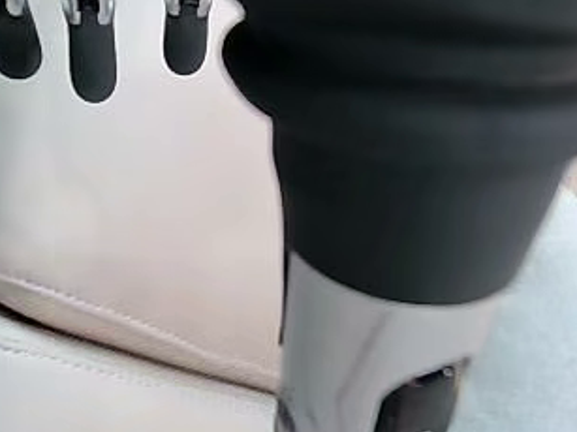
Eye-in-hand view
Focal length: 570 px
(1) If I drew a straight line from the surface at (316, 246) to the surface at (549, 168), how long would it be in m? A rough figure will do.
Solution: The surface at (316, 246) and the surface at (549, 168) are 0.03 m apart.
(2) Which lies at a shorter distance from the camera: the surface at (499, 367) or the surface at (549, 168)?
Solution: Comparing how far the surface at (499, 367) and the surface at (549, 168) are from the camera, the nearer is the surface at (549, 168).
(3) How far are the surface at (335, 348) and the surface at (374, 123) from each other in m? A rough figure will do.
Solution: Going straight from the surface at (335, 348) to the surface at (374, 123) covers 0.03 m.
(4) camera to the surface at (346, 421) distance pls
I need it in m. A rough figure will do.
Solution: The estimated depth of the surface at (346, 421) from the camera is 0.09 m.
